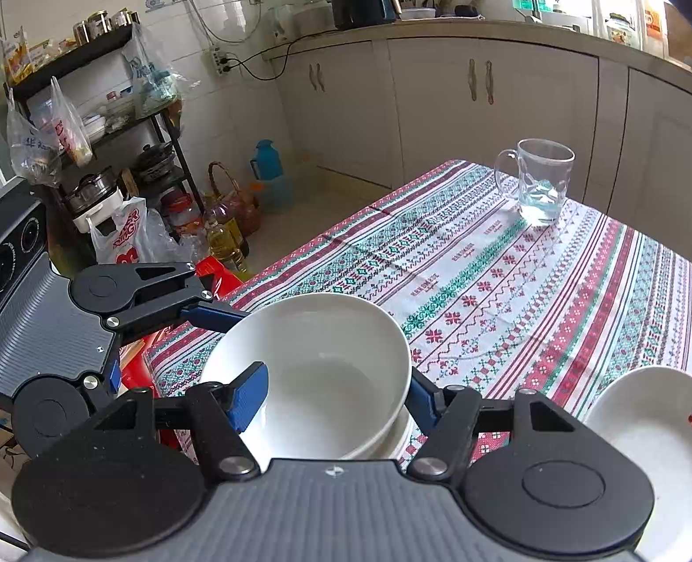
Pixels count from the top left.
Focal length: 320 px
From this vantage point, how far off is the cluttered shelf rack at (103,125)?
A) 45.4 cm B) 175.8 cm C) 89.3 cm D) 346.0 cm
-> C)
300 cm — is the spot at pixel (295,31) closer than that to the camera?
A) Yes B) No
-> A)
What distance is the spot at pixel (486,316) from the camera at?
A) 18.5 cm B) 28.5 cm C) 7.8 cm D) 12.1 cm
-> B)
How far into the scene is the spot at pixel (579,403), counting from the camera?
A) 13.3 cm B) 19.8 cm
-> B)
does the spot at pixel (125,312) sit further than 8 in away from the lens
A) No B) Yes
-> A)
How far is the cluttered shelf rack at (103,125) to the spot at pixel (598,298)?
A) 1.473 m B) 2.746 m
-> A)
